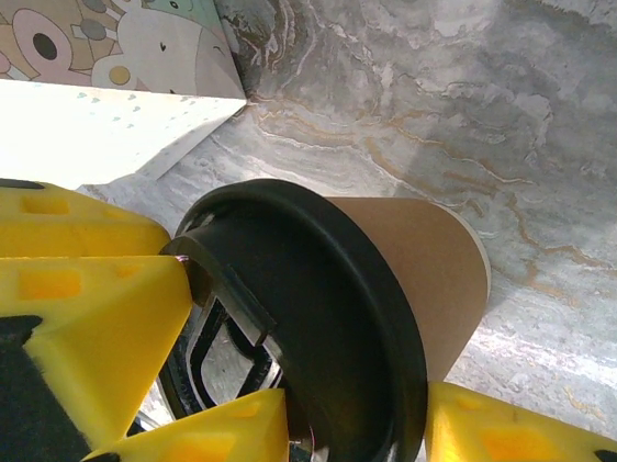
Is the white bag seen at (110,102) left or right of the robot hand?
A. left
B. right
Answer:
A.
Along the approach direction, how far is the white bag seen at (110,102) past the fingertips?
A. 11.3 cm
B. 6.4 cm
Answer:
A.
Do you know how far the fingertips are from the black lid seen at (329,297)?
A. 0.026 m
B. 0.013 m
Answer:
A.
